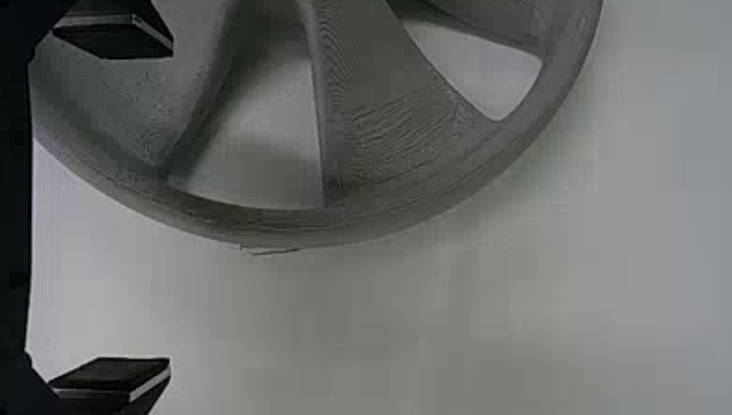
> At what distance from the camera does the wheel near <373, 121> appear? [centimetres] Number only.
20.9
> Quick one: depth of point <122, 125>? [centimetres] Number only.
18.8
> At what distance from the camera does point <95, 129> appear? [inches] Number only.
7.0
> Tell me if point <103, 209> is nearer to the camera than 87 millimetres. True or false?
false
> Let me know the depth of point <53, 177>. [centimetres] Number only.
20.8
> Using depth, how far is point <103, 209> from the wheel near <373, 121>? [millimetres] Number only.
147
